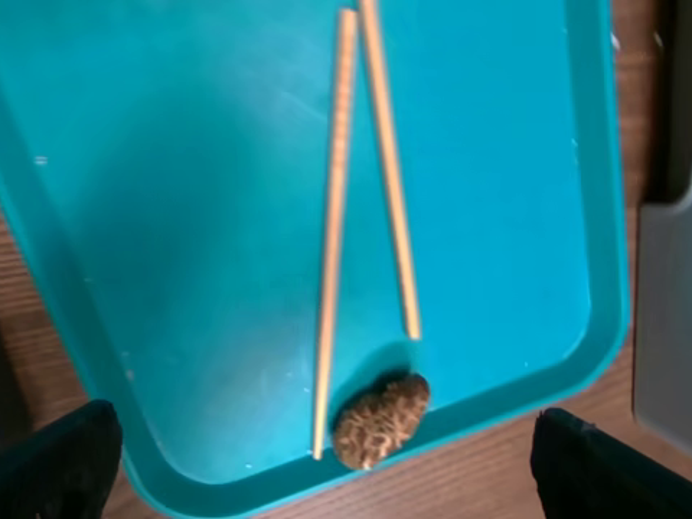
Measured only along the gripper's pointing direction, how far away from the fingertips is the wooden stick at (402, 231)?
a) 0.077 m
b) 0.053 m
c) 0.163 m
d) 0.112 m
c

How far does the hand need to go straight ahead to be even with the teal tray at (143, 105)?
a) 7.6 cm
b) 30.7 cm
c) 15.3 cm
c

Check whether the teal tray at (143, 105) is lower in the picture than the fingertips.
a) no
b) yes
a

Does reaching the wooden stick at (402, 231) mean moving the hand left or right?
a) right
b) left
a

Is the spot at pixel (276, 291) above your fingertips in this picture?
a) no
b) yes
b

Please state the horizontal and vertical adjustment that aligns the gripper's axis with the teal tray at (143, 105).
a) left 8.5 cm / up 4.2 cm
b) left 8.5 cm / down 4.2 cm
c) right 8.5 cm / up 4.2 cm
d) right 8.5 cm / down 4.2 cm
a

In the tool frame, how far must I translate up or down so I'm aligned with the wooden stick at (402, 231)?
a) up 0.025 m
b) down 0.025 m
b

